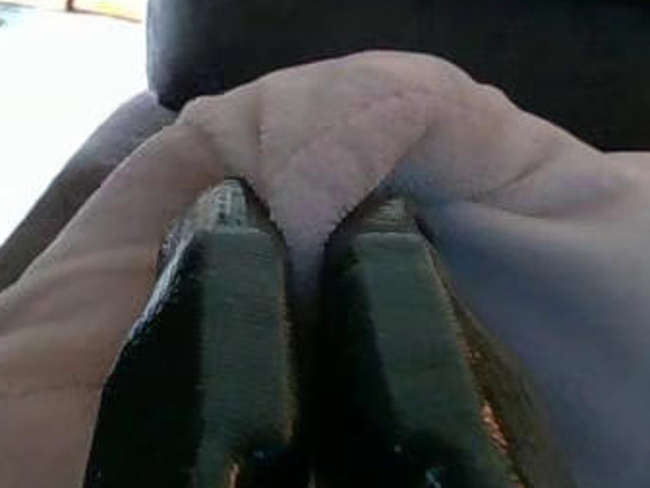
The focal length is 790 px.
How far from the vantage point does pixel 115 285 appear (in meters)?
0.103

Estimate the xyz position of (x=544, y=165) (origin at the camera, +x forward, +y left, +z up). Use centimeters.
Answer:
(11.7, -3.1, 1.2)

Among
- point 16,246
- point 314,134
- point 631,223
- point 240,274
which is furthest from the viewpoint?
point 16,246

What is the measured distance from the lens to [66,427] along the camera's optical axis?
0.291ft

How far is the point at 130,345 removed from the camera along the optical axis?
6.6 cm

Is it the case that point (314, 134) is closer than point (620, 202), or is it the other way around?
point (314, 134)

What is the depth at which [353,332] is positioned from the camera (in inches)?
2.69

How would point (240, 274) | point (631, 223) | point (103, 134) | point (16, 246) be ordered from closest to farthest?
point (240, 274), point (631, 223), point (16, 246), point (103, 134)

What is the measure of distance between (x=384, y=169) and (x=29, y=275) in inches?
2.12

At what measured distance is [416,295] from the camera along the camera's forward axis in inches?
2.78

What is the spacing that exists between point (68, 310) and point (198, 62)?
674 mm

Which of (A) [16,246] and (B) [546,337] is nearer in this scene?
(B) [546,337]

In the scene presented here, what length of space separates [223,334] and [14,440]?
0.129 feet

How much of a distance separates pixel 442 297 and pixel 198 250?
0.022 metres

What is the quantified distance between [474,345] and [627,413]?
0.152 ft

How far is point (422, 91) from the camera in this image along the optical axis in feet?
0.351

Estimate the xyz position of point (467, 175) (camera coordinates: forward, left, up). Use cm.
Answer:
(10.7, -1.9, 0.9)

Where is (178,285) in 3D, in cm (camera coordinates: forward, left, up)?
(6.9, 1.3, -0.4)

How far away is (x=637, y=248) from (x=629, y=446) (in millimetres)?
26

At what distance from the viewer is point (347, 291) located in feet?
0.235

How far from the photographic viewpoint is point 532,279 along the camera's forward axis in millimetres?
104

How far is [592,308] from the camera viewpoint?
4.14 inches

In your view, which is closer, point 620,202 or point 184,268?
point 184,268
